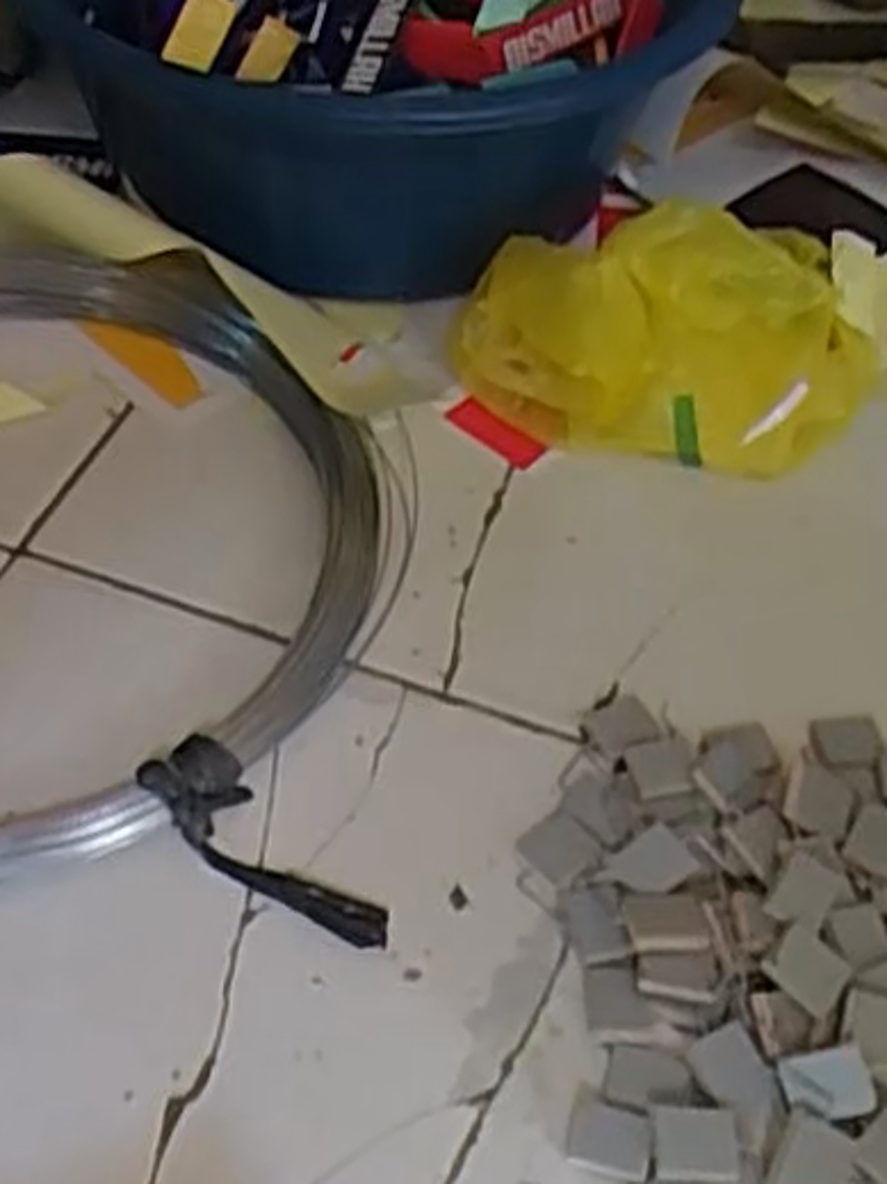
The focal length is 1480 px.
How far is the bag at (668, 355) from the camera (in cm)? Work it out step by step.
Opposite edges: (463, 306), (881, 371)
Actual size ≈ 18.6 cm
Apparent size = √((881 − 463)² + (371 − 306)²) = 423 px
Depth = focal length × actual size / apparent size = 1480 × 18.6 / 423 = 65.1 cm
